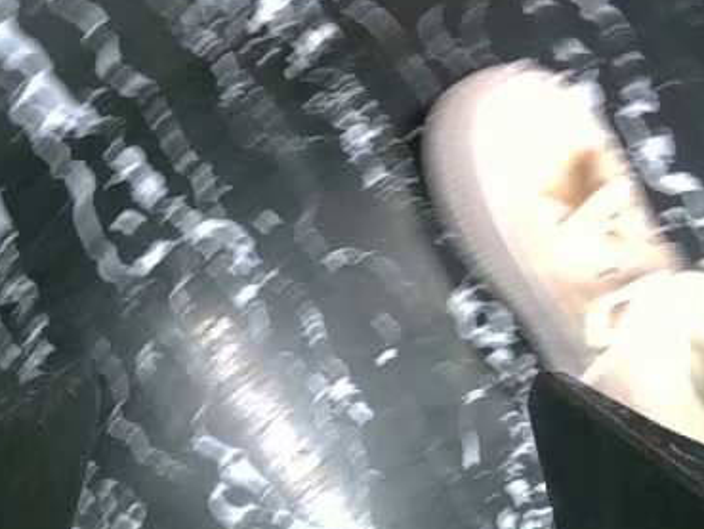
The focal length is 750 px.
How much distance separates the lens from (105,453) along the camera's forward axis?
0.34m

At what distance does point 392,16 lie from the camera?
0.42 metres

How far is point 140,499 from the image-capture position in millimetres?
342

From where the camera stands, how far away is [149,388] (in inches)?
13.75

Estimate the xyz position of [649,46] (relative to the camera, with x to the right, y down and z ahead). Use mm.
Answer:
(193, -141, 491)

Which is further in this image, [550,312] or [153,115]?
[550,312]

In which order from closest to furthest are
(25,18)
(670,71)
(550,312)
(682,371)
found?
(25,18) → (682,371) → (550,312) → (670,71)

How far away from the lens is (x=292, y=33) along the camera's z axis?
399 millimetres

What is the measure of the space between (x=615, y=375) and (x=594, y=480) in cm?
28.8

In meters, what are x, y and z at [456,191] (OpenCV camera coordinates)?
(0.055, -0.038, 0.398)

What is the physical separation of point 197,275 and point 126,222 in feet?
0.14

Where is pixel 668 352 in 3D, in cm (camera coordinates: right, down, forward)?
(15.6, 4.3, 37.0)

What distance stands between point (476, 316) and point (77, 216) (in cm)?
21.8

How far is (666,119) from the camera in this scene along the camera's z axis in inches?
19.27

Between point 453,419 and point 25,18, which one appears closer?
point 25,18

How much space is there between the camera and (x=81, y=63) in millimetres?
356

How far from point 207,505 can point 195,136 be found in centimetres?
18.1

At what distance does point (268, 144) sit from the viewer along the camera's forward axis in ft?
1.27

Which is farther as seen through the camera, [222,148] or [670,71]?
[670,71]

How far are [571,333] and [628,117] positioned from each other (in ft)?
0.53

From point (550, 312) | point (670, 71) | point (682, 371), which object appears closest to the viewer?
point (682, 371)

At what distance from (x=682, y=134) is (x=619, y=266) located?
0.526 ft

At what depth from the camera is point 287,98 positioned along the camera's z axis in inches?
15.47
